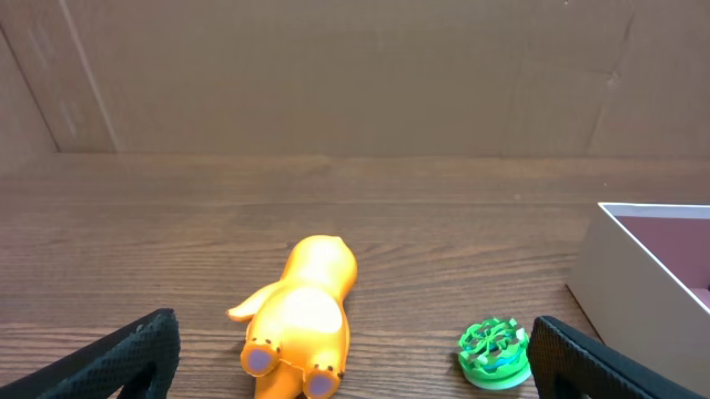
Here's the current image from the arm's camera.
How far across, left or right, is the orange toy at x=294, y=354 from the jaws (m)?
Left by 0.037 m.
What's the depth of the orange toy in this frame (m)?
About 0.217 m.
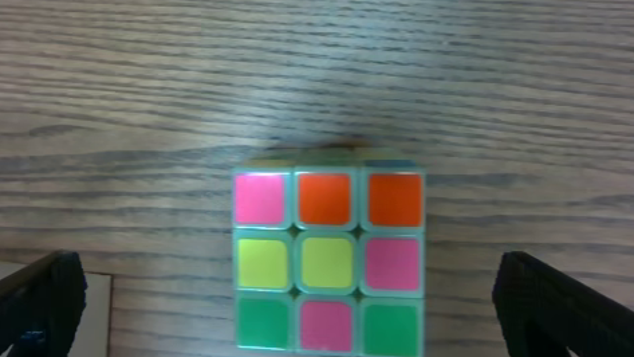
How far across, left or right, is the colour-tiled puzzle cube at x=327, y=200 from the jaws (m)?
Right by 0.013 m.
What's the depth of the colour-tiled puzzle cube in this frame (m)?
About 0.125 m.
